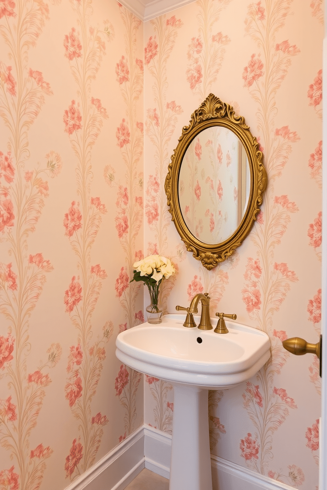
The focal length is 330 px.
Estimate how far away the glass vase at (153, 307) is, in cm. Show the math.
Endpoints: (151, 286), (157, 323)
Actual span ≈ 19.2 cm
Span in the image = √((157 - 151)² + (323 - 286)²) = 37 px
Distance = focal length · actual span / span in the image = 330 · 19.2 / 37 = 171.2 cm
